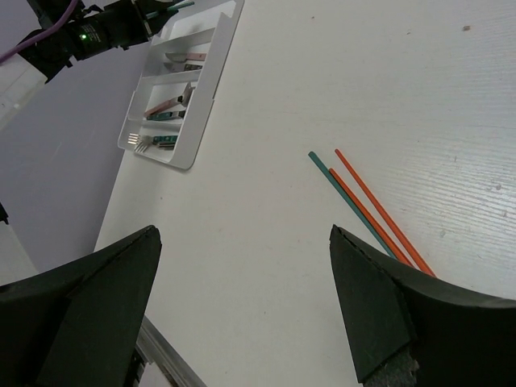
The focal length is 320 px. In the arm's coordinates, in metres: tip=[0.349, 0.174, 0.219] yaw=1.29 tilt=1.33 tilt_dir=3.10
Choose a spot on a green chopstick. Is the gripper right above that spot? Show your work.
Green chopstick: pixel (314, 157)
Where the gripper would land: (400, 272)
Gap right in the image ≈ -0.079 m
Gap up in the image ≈ 0.142 m
Image right, in the arm's axes = (cos(yaw), sin(yaw)) = (cos(1.29), sin(1.29)) = (0.277, 0.961)
Image up, in the arm's axes = (-sin(yaw), cos(yaw)) = (-0.961, 0.277)
Move = gap right × image right + gap up × image up = -0.079 × (0.277, 0.961) + 0.142 × (-0.961, 0.277) = (-0.158, -0.037) m
New position = tip + move = (0.349, 0.174) + (-0.158, -0.037) = (0.191, 0.137) m
Length of the move = √((-0.158)² + (-0.037)²) = 0.162 m
Lined up (within 0.02 m)? 0.162 ≥ 0.02, so no
